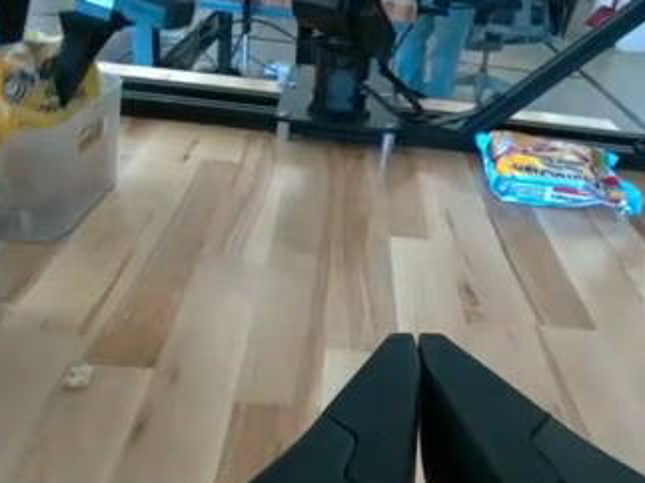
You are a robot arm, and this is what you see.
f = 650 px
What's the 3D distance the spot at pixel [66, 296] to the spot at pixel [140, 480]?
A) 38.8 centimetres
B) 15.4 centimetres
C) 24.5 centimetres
B
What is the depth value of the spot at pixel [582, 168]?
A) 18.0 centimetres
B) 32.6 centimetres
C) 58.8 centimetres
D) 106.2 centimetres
C
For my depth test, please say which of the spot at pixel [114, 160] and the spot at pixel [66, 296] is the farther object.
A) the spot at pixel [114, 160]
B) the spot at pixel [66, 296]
A
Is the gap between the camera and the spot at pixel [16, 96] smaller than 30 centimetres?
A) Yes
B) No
B
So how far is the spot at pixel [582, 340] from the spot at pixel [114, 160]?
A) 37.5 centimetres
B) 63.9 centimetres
A
